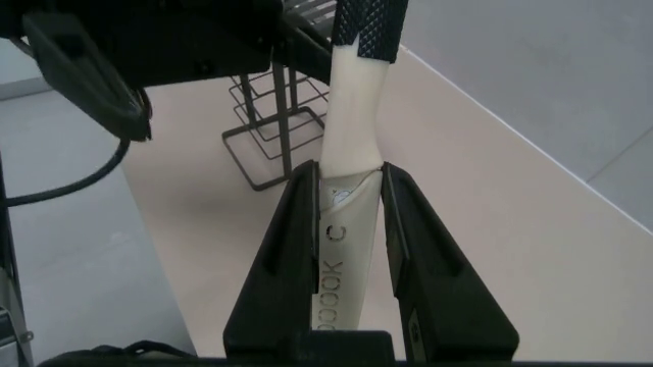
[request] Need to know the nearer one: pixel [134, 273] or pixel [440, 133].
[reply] Pixel [440, 133].
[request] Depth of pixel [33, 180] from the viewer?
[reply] 143.5 cm.
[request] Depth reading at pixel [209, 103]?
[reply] 59.7 cm.
